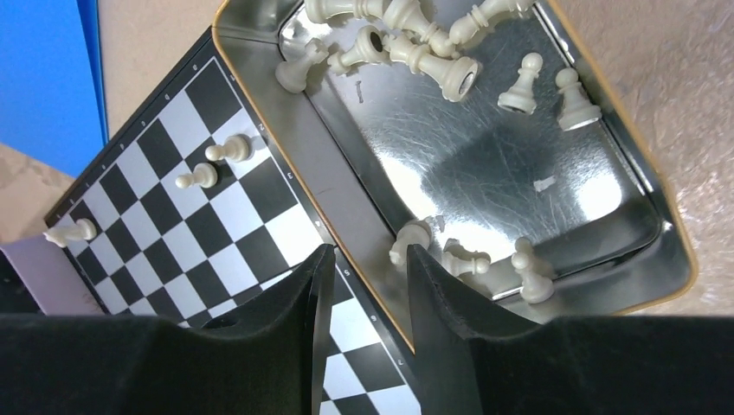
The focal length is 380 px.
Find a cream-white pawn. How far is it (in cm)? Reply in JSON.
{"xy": [582, 112], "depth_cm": 14.9}
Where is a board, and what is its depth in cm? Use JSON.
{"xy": [195, 246], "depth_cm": 26.6}
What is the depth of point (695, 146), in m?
0.151
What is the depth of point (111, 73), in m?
0.271
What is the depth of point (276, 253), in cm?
23.7
